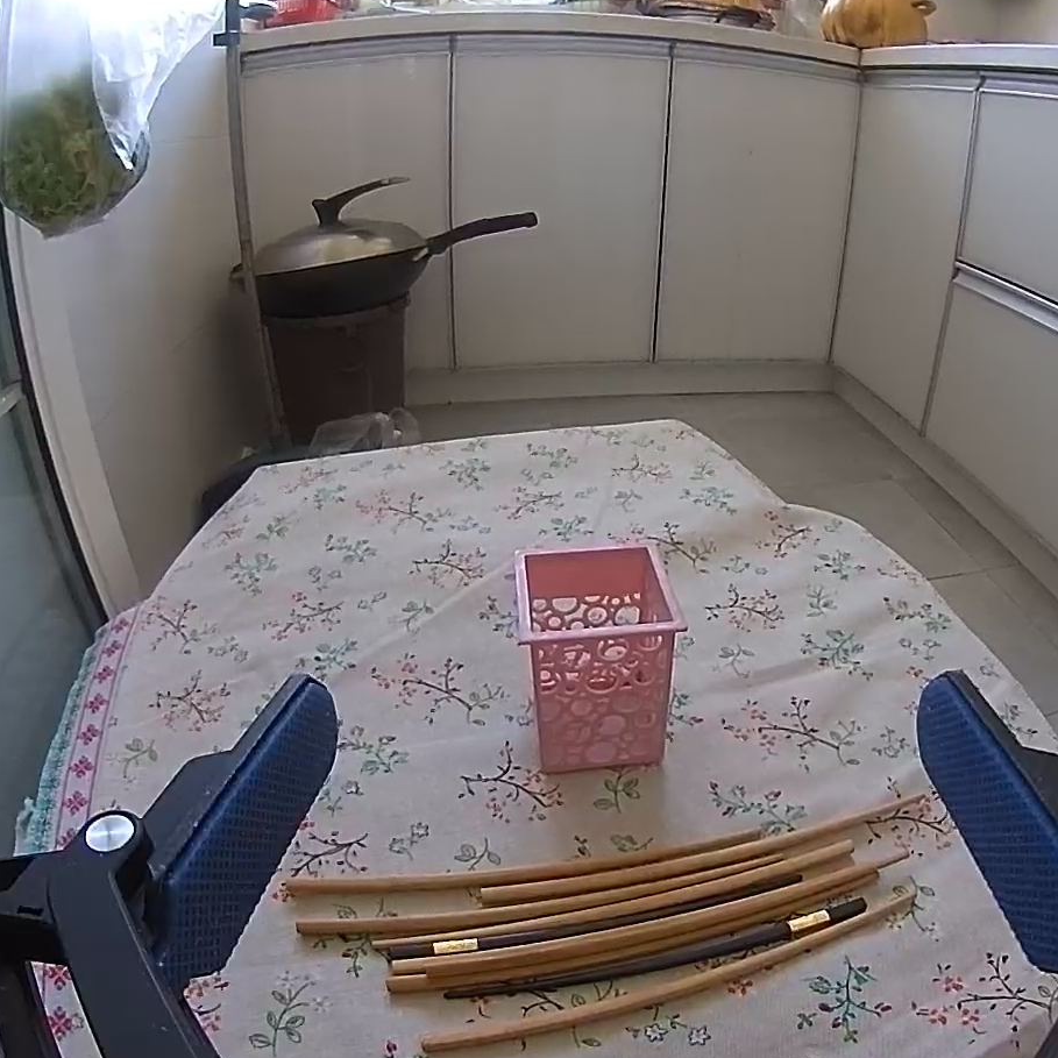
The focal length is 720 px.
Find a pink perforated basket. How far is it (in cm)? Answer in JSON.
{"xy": [620, 691], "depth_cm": 34.3}
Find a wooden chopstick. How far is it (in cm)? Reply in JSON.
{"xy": [731, 839], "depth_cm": 32.8}
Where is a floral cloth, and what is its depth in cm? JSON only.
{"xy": [369, 570], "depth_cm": 50.5}
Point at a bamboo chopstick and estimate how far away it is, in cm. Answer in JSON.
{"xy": [666, 992], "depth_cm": 25.3}
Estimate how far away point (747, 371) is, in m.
1.532
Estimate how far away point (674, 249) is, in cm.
135.3
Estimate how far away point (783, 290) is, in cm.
144.4
